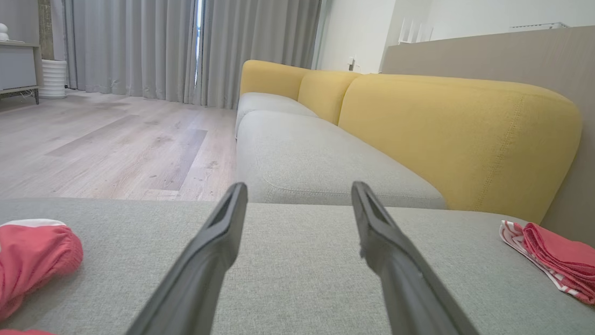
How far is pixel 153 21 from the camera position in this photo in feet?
9.99

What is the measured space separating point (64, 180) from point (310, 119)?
1191mm

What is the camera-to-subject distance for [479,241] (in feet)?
1.39

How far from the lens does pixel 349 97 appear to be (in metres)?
1.59

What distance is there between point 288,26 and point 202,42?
1092 millimetres

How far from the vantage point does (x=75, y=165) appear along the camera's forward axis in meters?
1.25

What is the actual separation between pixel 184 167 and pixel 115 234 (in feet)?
4.02

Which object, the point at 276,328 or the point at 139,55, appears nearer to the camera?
the point at 276,328

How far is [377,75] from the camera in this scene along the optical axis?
1428 mm

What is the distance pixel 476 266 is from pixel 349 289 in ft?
0.66

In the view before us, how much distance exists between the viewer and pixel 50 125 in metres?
1.73

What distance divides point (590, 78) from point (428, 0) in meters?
1.39

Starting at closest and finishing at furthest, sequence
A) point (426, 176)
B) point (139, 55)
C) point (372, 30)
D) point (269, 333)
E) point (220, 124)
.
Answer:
point (269, 333)
point (426, 176)
point (372, 30)
point (220, 124)
point (139, 55)

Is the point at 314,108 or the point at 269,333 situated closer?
the point at 269,333

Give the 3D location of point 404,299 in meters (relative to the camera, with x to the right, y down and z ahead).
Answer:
(0.026, 0.032, 0.063)

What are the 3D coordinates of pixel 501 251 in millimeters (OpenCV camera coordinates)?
(321, 132, 401)

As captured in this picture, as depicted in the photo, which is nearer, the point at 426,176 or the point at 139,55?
the point at 426,176

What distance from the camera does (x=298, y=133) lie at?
3.378 feet

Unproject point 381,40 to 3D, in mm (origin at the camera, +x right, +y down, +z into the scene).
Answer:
(601, -915, 1880)

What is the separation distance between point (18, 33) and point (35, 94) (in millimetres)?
641

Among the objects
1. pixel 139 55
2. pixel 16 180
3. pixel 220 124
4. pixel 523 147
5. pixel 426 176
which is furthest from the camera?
pixel 139 55

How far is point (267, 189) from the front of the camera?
628 mm

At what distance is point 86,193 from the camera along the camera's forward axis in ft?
3.42
